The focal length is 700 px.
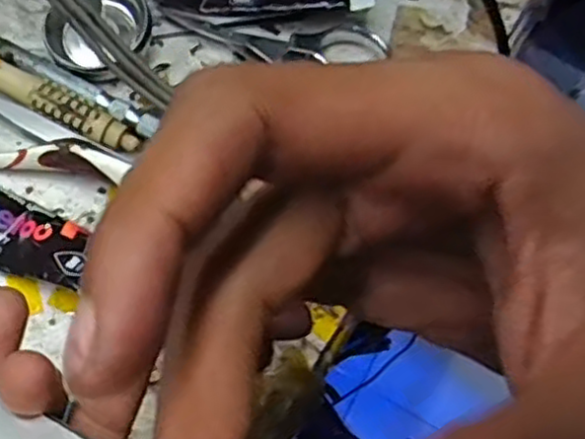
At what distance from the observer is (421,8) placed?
31.5 centimetres

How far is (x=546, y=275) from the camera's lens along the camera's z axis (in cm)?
11.5

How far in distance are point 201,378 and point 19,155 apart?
161 millimetres

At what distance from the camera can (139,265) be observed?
82mm

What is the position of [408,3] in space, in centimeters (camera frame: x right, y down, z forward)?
(4.6, -9.1, 31.7)

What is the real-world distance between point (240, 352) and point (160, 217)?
29 millimetres

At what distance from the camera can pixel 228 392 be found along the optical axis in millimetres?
101

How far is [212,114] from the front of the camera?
0.302ft

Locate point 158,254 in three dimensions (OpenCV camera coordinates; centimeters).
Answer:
(-1.6, 0.4, 8.4)

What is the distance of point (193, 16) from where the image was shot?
28.0 centimetres

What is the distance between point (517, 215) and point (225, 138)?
4.6 centimetres

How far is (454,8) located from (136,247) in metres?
0.266

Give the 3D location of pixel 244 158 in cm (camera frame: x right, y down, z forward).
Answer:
(-0.7, -0.8, 9.3)

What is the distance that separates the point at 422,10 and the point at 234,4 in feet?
0.264

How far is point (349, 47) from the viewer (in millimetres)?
298

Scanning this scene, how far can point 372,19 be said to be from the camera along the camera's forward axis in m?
0.308

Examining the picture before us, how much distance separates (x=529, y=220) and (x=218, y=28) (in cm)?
19.6

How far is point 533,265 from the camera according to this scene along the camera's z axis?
0.375ft
